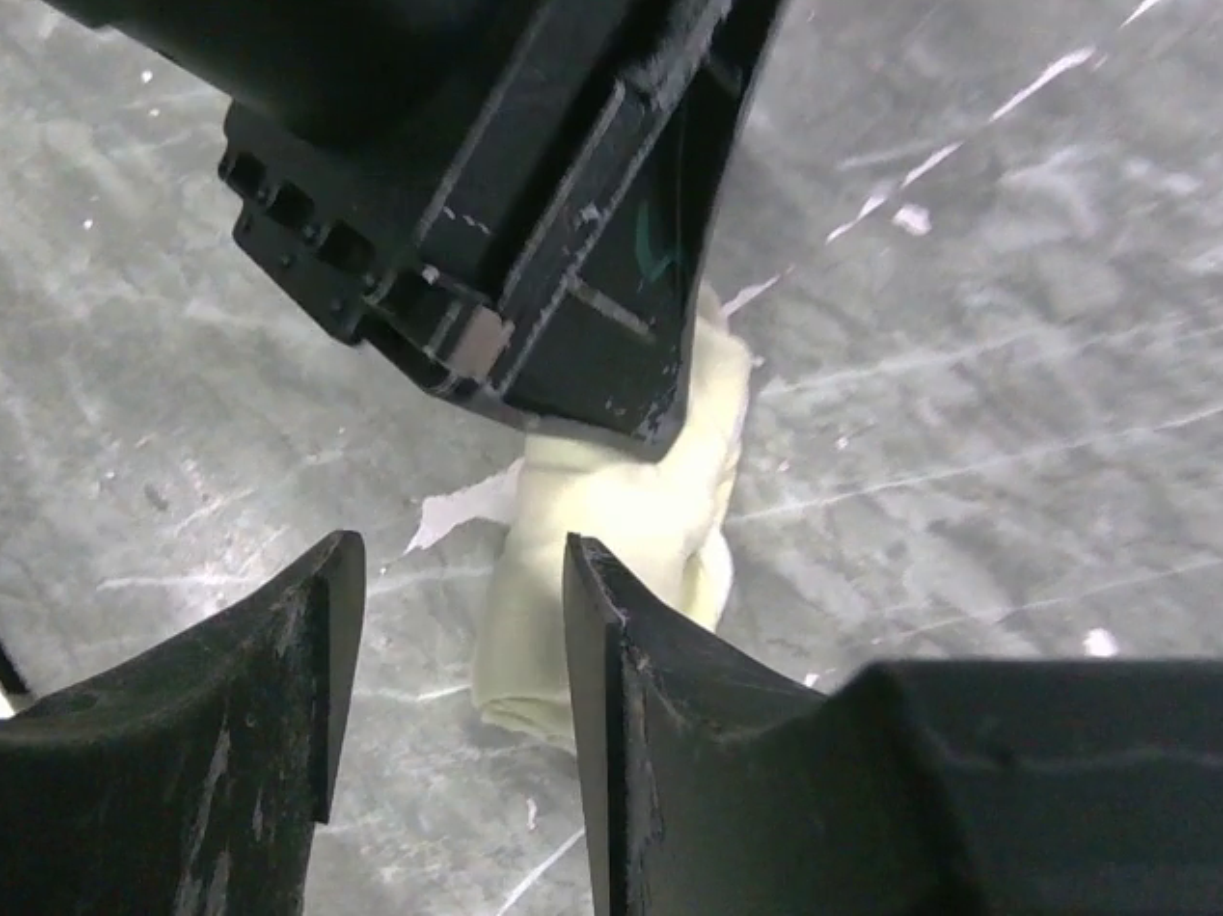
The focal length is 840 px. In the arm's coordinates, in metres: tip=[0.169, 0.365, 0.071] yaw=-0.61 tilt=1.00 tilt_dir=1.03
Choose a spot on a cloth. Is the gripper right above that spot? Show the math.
Cloth: pixel (649, 506)
Spot straight below the gripper: (497, 556)
Gap right in the picture ≈ 0.036 m
Gap up in the picture ≈ 0.012 m
Picture right, in the arm's axes = (cos(yaw), sin(yaw)) = (cos(-0.61), sin(-0.61)) = (0.820, -0.573)
Picture up, in the arm's axes = (-sin(yaw), cos(yaw)) = (0.573, 0.820)
Move = gap right × picture right + gap up × picture up = 0.036 × (0.820, -0.573) + 0.012 × (0.573, 0.820) = (0.036, -0.011) m
Goal = tip + move = (0.169, 0.365) + (0.036, -0.011) = (0.205, 0.354) m
Length of the move = √(0.036² + (-0.011)²) = 0.038 m
Lined up (within 0.02 m)? 0.038 ≥ 0.02, so no
